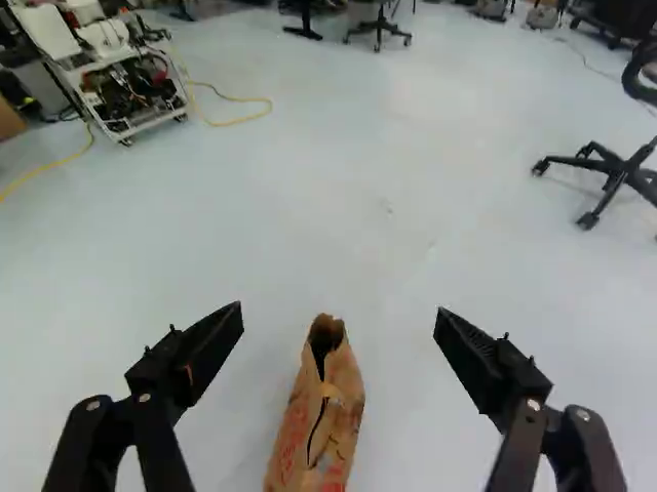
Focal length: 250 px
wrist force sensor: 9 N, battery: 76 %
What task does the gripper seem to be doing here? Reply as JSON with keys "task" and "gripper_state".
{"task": "apparently picking up or placing a brown paper bag", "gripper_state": "open"}

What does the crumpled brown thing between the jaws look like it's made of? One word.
Paper

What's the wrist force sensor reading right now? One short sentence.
The wrist force sensor reads 9 N.

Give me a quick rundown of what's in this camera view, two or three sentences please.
Two black gripper jaws are open on either side of a crumpled brown paper bag with red print, over a pale, shiny floor. Behind it, there's a white wheeled machine with exposed wiring at upper left, plus a yellow cable on the floor. Black wheeled chair bases are visible at the right and top.

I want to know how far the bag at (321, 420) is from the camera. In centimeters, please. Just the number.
38.2

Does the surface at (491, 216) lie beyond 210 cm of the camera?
Nope.

